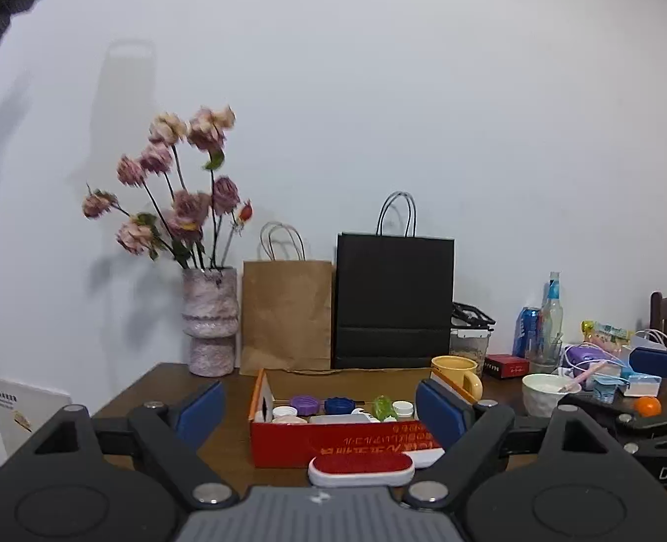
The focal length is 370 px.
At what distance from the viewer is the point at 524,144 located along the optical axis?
0.898 metres

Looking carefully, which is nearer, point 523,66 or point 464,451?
point 464,451

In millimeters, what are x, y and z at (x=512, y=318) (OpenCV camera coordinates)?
(490, 122, 920)

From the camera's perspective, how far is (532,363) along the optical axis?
0.801m

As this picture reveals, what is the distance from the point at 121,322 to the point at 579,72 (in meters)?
1.608

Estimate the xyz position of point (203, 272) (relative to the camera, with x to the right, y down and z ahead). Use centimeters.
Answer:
(-27.4, 0.1, 74.6)

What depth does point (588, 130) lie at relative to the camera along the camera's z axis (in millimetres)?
906

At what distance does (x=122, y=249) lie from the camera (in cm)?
86.0

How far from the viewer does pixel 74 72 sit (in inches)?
32.27

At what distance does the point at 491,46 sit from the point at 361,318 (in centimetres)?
88.1

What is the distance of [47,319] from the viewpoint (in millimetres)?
853

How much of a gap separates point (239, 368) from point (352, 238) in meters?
0.388

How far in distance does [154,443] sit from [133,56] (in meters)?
1.149

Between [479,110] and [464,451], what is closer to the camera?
[464,451]

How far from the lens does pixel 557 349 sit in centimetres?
80.5

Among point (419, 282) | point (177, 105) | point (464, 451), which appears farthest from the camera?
point (177, 105)

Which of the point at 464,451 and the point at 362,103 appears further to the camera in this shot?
the point at 362,103

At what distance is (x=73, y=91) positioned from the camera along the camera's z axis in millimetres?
824

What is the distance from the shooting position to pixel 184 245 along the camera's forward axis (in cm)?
75.1

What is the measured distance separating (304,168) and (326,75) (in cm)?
26.5

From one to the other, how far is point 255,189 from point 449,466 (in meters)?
0.865

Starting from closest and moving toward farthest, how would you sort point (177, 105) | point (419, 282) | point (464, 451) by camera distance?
point (464, 451)
point (419, 282)
point (177, 105)

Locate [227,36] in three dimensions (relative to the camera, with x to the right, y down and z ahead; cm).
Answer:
(-28.5, -65.3, 84.5)
